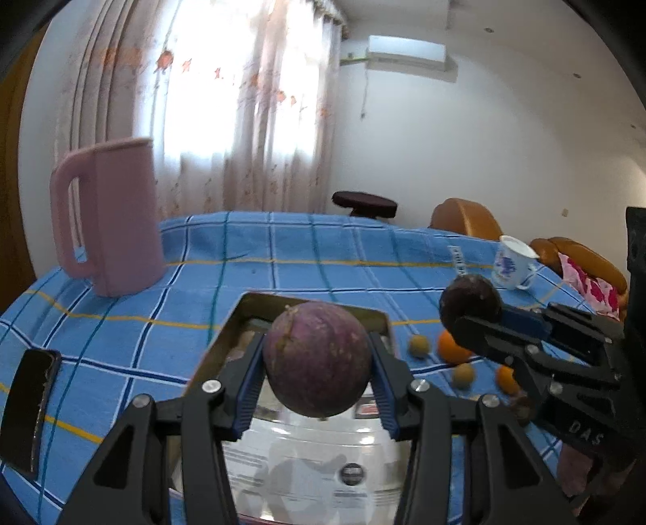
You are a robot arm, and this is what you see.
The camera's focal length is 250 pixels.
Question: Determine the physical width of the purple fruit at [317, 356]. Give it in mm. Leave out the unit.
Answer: 41

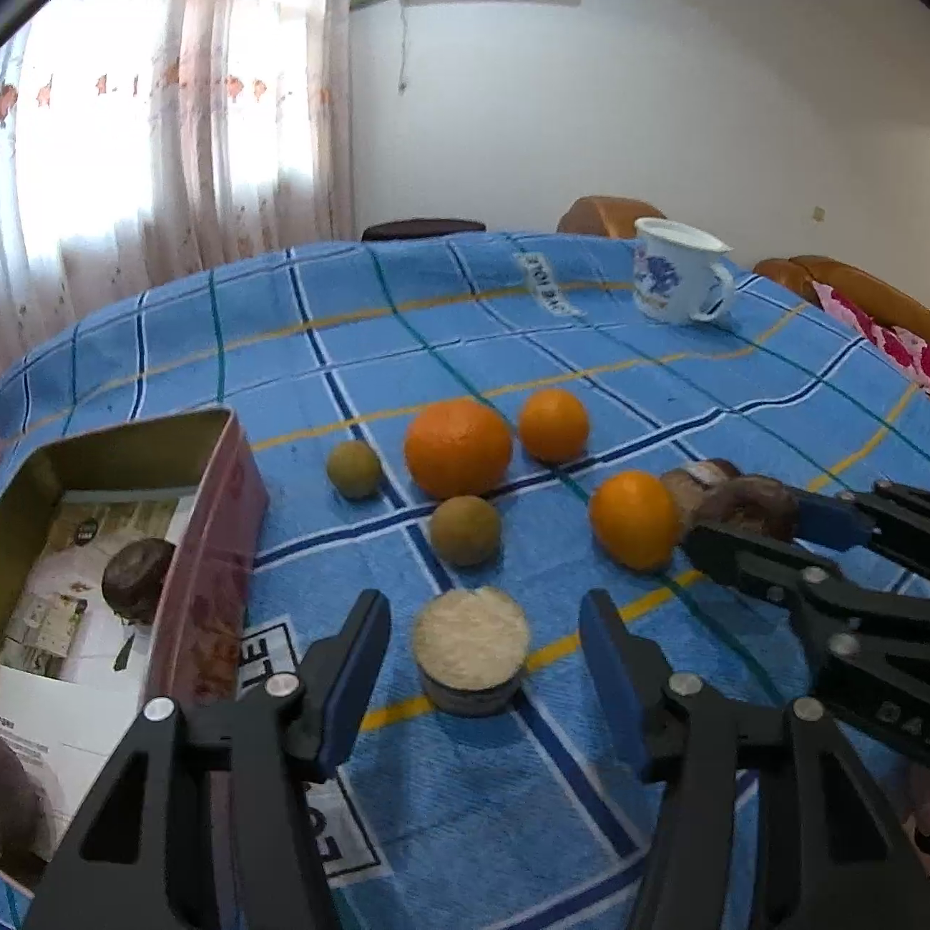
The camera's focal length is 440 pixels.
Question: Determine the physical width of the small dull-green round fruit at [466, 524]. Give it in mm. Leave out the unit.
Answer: 27

